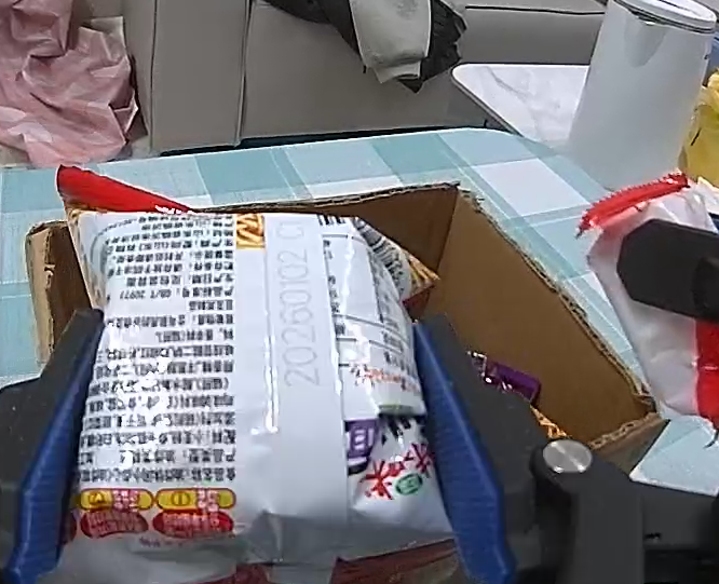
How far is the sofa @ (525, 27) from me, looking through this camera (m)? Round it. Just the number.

1.49

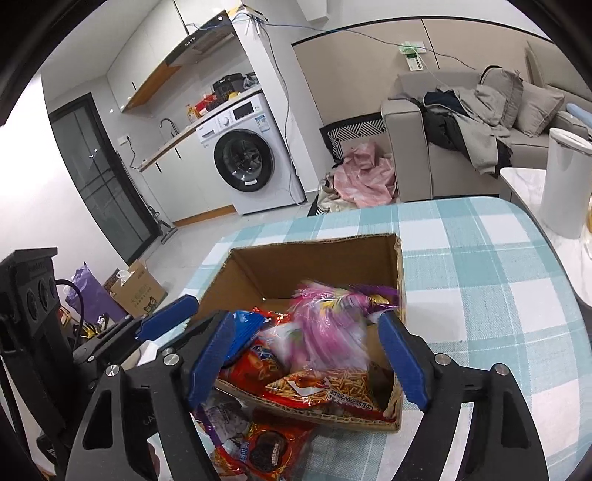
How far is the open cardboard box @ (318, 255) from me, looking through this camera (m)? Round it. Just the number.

0.23

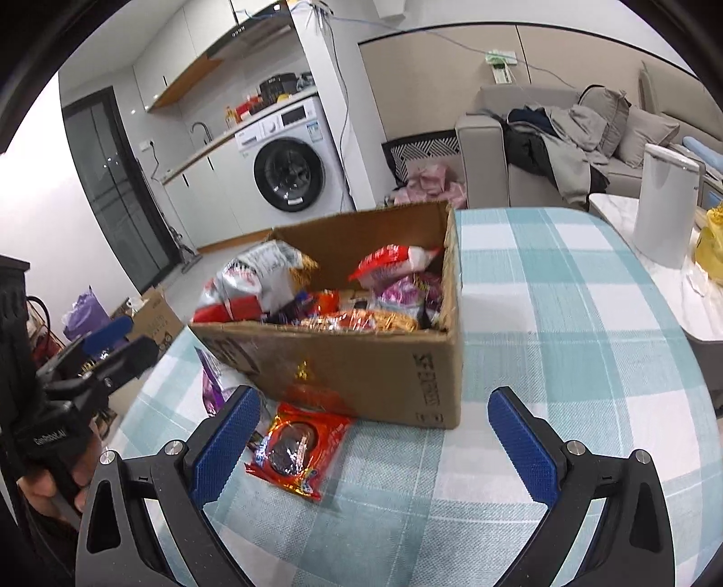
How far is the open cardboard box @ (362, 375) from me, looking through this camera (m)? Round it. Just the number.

0.15

